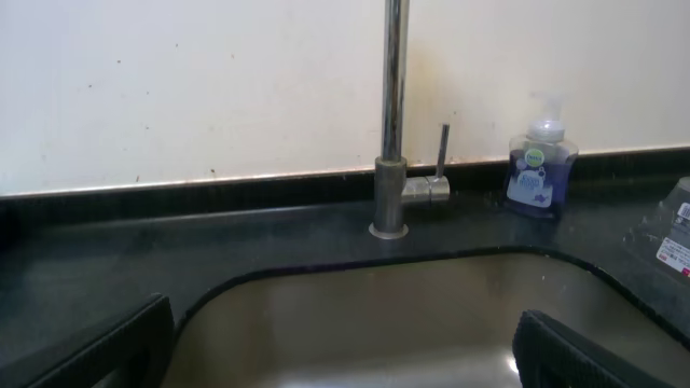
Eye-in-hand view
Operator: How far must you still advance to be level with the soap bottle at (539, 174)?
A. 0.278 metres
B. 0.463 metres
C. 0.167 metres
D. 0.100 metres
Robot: A
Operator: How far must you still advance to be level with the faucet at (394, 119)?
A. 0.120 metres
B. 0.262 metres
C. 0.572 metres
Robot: B
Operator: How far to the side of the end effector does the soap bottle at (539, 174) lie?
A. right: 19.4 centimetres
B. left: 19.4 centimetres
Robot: A
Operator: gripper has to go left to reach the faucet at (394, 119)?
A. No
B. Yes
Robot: A
